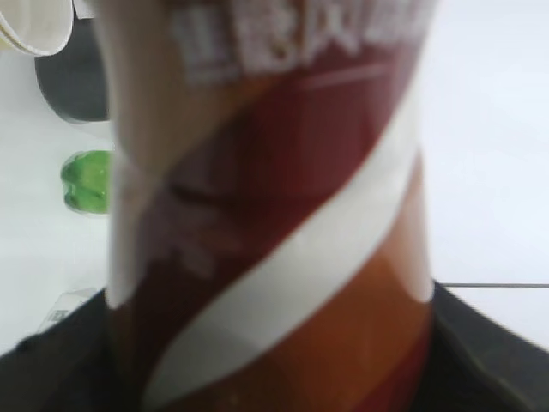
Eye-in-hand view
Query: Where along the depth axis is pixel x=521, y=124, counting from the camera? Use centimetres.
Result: Around 57.3 cm
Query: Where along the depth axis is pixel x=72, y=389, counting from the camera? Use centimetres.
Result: Around 6.2 cm
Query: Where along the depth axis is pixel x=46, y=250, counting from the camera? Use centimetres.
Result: Around 40.4 cm
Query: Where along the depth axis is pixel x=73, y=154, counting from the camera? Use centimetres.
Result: Around 44.9 cm
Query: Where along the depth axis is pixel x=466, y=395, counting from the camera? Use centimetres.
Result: Around 6.1 cm
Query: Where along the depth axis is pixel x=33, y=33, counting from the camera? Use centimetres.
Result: Around 28.6 cm
